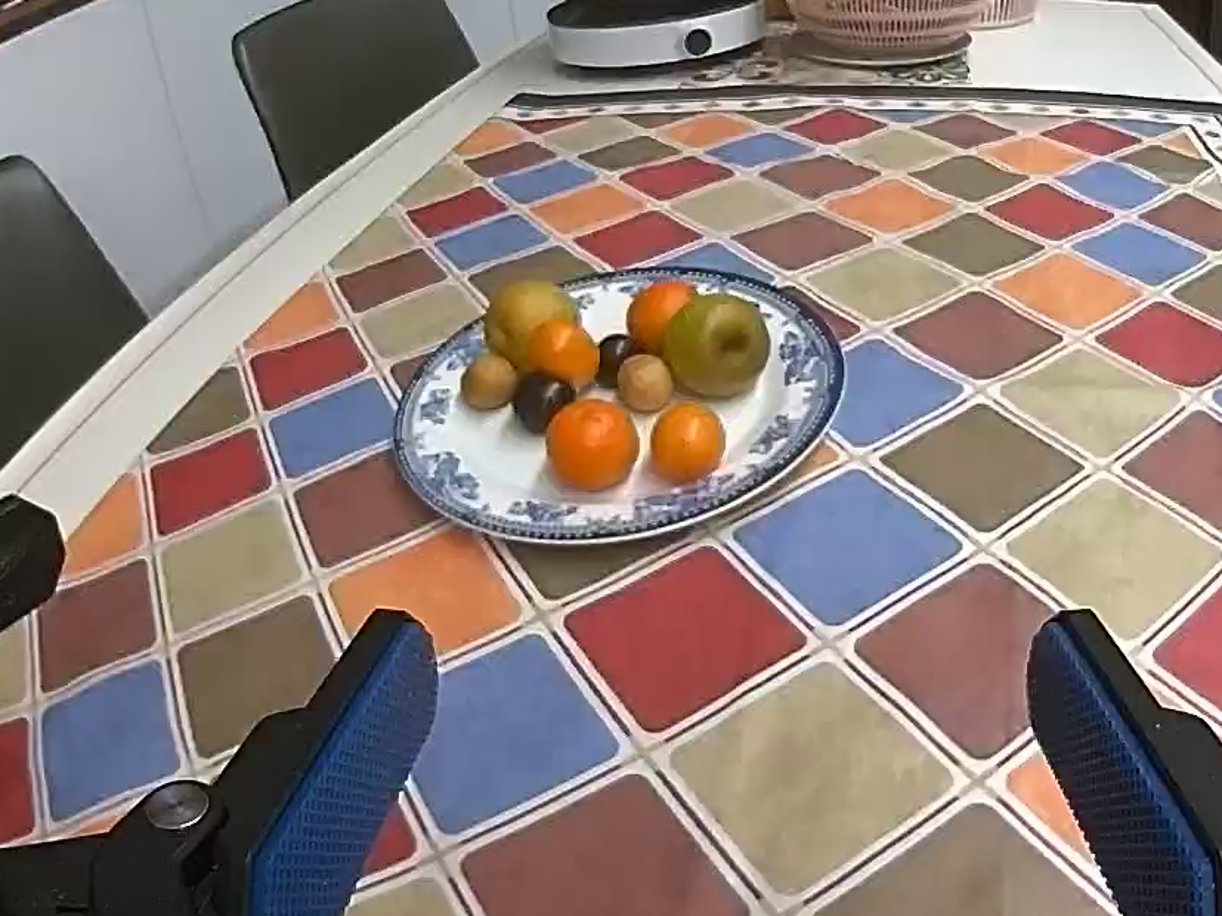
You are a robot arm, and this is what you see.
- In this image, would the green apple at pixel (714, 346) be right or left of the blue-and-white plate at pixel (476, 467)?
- right
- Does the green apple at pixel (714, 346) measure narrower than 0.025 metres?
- nope
